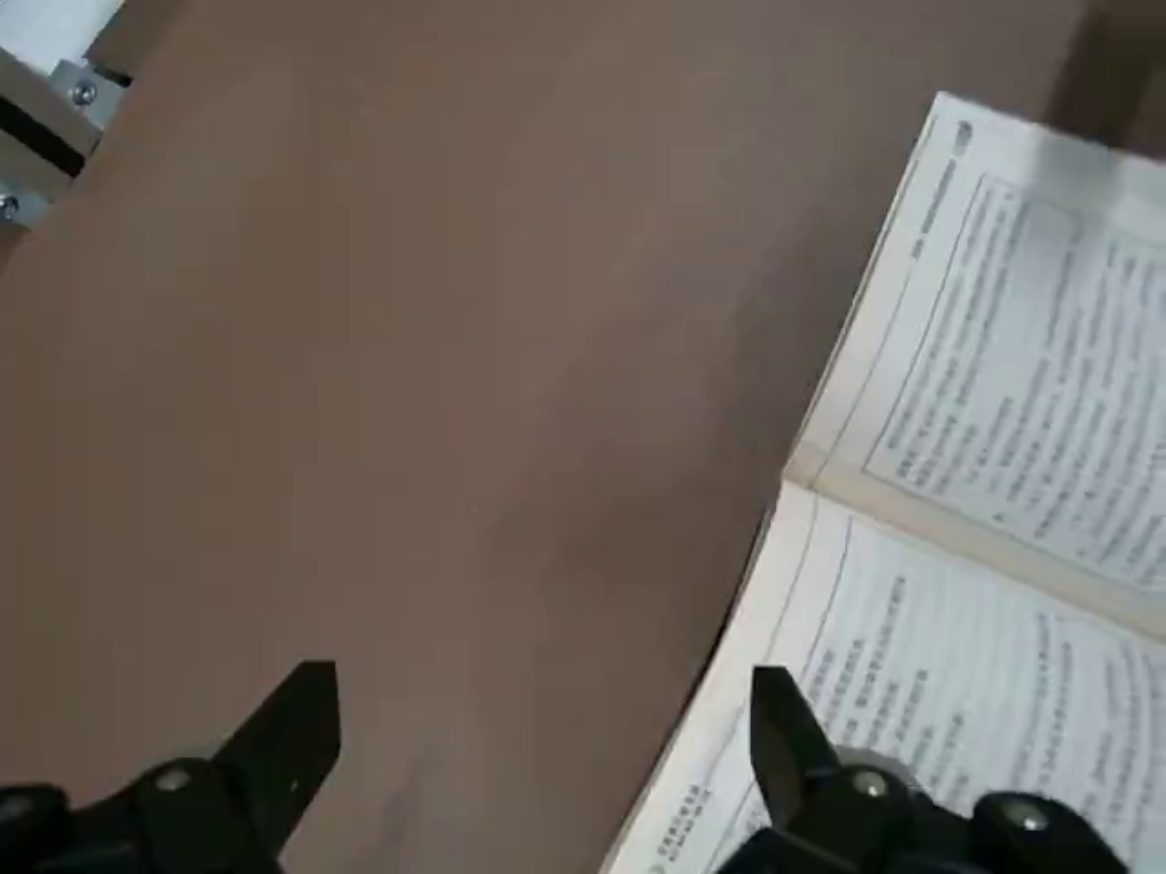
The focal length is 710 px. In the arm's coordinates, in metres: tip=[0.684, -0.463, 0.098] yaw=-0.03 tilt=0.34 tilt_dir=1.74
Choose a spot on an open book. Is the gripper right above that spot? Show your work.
Open book: at (984, 530)
Going straight down, the gripper lands at: (586, 643)
Offset right in the image ~ 0.135 m
Offset up in the image ~ 0.039 m
Image right, in the arm's axes = (cos(yaw), sin(yaw)) = (cos(-0.03), sin(-0.03)) = (1.000, -0.030)
Image up, in the arm's axes = (-sin(yaw), cos(yaw)) = (0.030, 1.000)
Move = offset right * image right + offset up * image up = 0.135 * (1.000, -0.030) + 0.039 * (0.030, 1.000) = (0.136, 0.035) m
Target = tip + move = (0.684, -0.463) + (0.136, 0.035) = (0.820, -0.428) m
Length of the move = sqrt(0.136**2 + 0.035**2) = 0.140 m
Lined up (within 0.02 m)? 0.140 >= 0.02, so no
